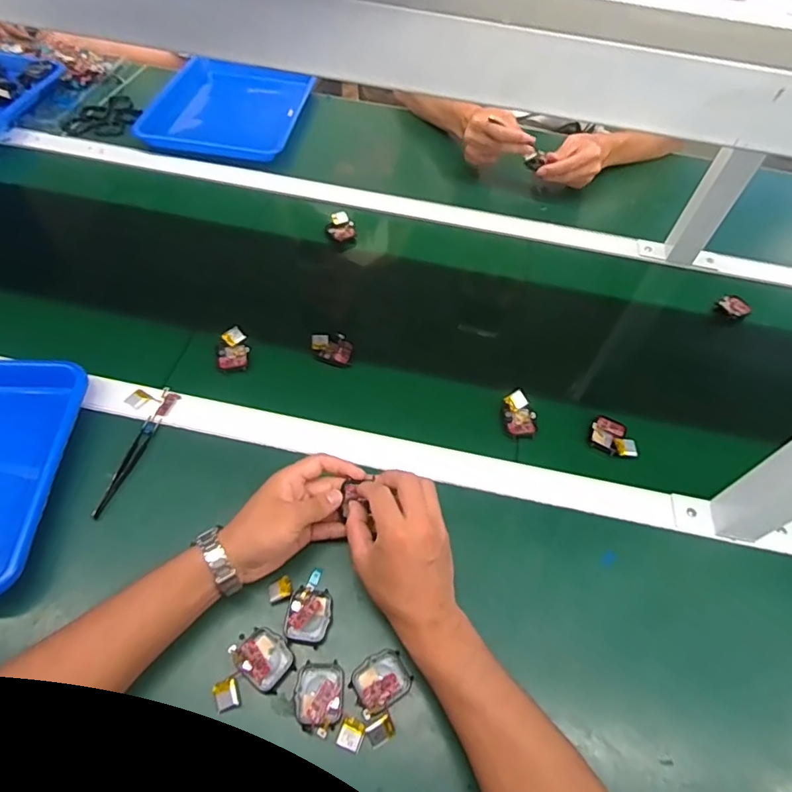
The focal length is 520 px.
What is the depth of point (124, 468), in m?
0.536
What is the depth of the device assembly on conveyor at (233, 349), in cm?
63.0
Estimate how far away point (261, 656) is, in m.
0.436
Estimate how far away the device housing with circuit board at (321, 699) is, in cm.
43.0
